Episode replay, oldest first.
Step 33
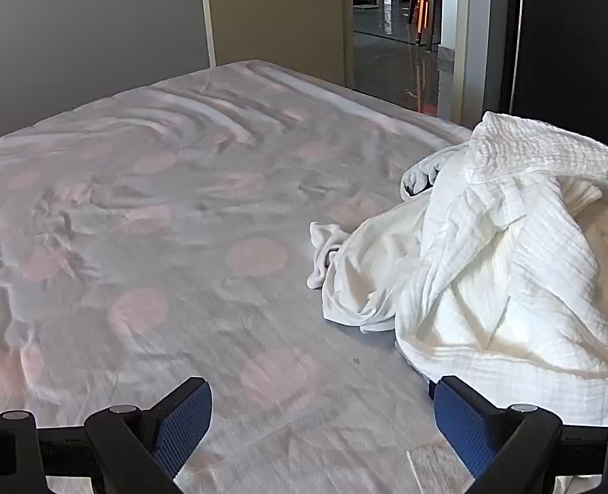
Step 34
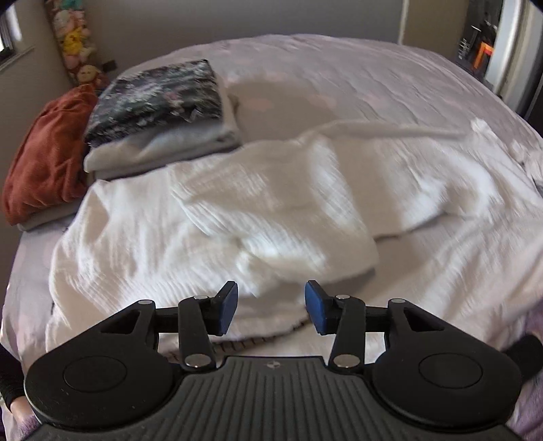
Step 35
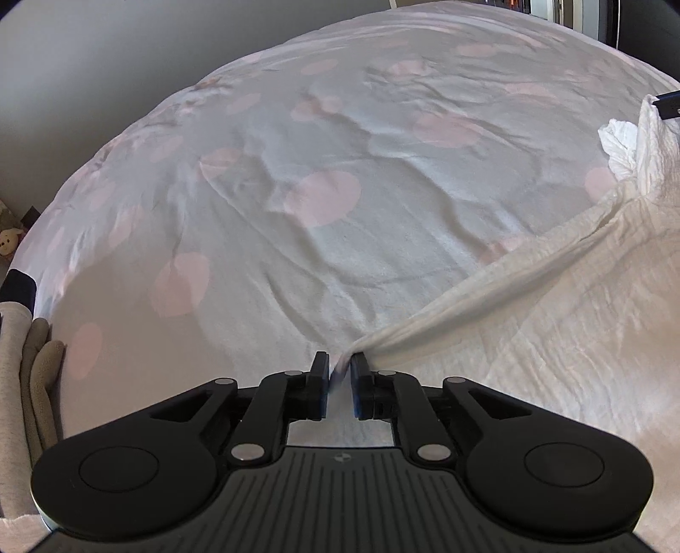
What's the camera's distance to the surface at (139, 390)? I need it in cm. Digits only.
21.6
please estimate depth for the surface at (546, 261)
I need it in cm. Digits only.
17.1
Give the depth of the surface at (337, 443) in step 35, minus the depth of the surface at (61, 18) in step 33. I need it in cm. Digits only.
-143.3
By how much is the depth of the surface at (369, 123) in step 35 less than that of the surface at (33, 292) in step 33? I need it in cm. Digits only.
21.9
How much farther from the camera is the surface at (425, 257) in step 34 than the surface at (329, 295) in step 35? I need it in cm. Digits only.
8.9
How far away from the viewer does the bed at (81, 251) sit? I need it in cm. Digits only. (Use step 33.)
60.4
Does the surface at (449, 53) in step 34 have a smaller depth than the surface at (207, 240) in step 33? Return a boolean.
False
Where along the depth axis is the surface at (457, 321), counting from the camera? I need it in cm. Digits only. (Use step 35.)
17.4
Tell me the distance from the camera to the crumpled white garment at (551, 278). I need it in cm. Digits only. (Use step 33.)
30.1
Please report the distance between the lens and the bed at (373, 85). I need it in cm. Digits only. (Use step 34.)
61.6
